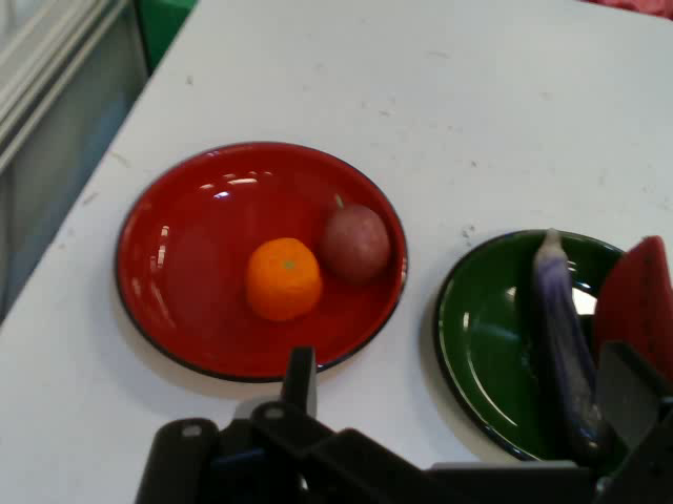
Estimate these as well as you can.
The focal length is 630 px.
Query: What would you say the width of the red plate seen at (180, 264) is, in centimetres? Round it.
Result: 24 centimetres
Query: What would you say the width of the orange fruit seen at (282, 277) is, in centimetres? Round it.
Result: 6 centimetres
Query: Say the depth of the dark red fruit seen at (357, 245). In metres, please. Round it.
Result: 0.53 metres
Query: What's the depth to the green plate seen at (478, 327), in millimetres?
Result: 550 millimetres
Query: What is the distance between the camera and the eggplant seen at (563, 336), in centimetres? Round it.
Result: 51 centimetres
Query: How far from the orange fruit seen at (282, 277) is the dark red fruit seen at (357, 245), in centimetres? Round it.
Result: 7 centimetres
